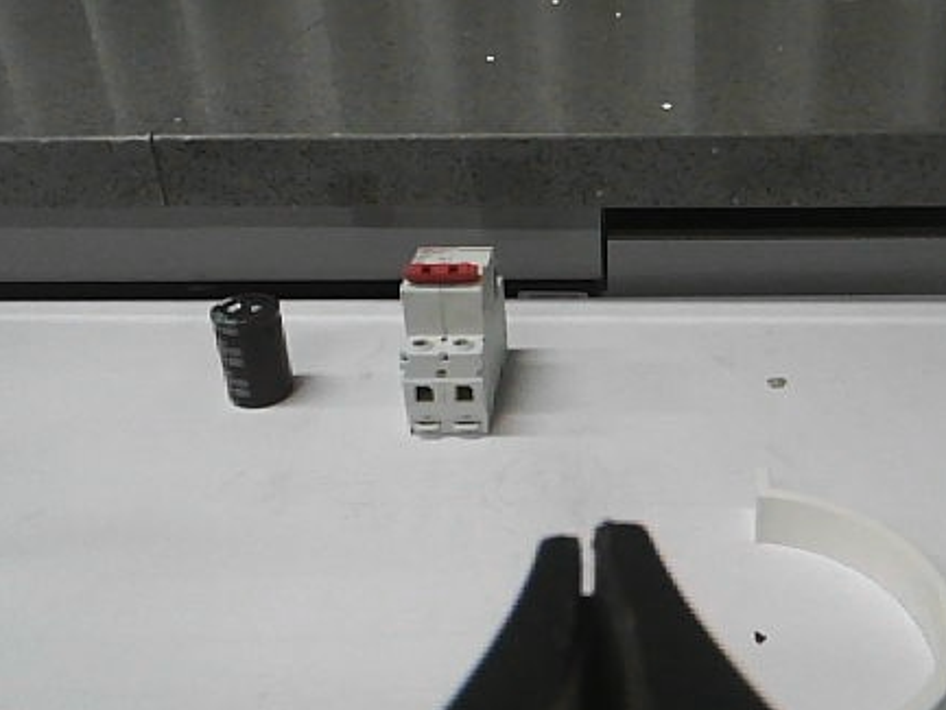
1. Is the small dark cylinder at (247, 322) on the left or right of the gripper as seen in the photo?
Left, no doubt.
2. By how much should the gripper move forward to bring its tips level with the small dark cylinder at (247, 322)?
35.2 centimetres.
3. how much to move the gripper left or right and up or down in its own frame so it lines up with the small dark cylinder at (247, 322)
Move the gripper 15.5 centimetres to the left and 9.9 centimetres down.
